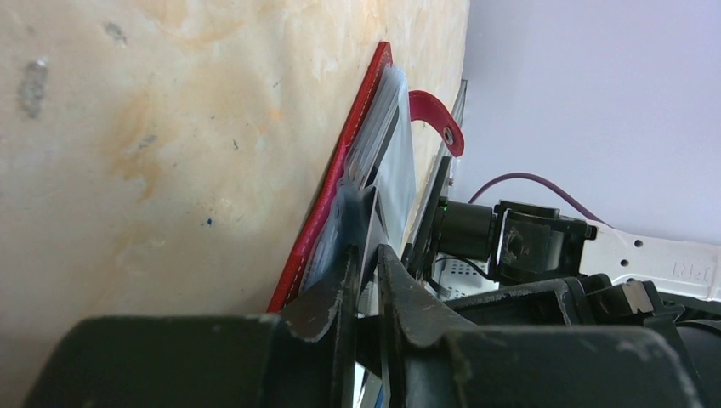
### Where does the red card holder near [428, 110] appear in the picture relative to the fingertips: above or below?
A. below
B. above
B

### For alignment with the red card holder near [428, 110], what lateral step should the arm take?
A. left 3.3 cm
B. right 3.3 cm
B

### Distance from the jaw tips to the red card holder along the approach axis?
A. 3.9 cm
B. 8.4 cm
B

